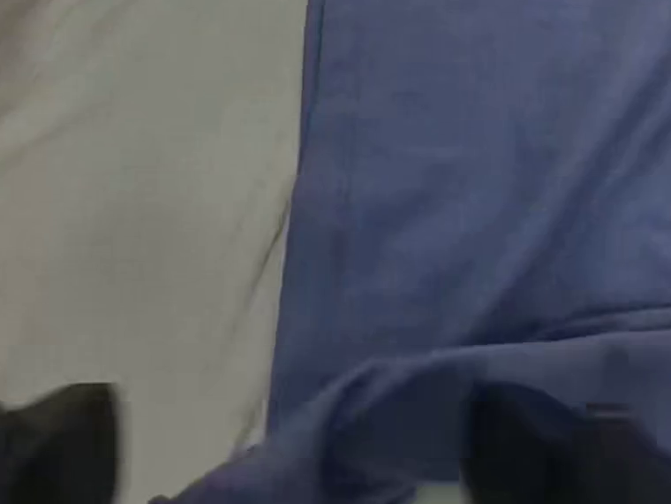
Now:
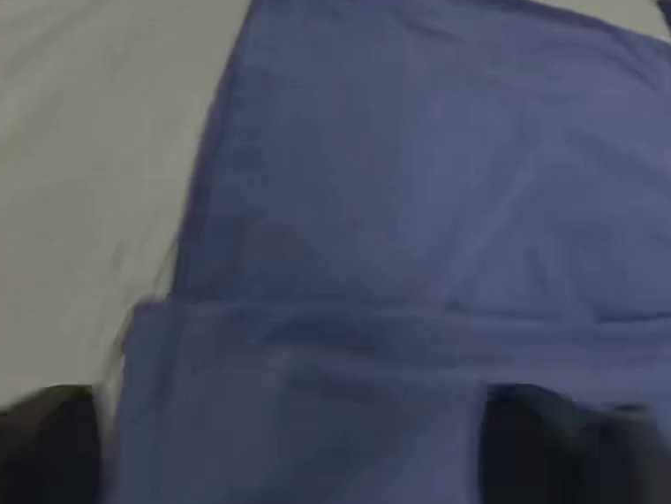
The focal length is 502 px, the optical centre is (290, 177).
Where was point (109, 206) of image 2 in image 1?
[215, 143]
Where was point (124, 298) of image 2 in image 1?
[242, 239]
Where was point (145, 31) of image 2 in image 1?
out of view
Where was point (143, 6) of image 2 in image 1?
out of view
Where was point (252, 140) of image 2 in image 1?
[367, 49]
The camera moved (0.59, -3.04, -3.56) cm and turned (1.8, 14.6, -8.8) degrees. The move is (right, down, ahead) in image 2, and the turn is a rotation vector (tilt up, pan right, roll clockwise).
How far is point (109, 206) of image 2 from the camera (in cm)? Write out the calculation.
Match in image 1: (215, 143)
Lens distortion: too large to triangulate
Depth ≈ 23.1 cm
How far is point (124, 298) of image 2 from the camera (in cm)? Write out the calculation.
Match in image 1: (242, 239)
Lens distortion: too large to triangulate
Depth ≈ 20.5 cm
